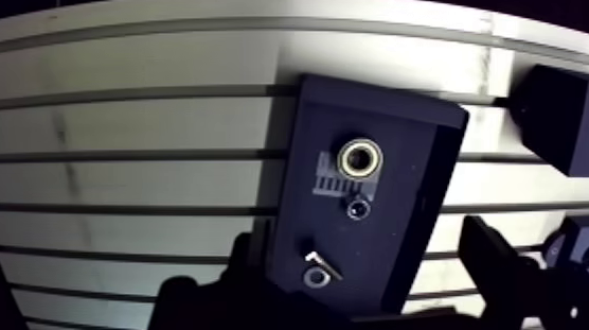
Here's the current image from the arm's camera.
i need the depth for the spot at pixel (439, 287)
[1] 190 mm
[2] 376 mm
2
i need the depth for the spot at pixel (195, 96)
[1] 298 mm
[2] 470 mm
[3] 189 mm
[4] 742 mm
1
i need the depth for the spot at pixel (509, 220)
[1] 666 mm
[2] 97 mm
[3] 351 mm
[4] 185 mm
3
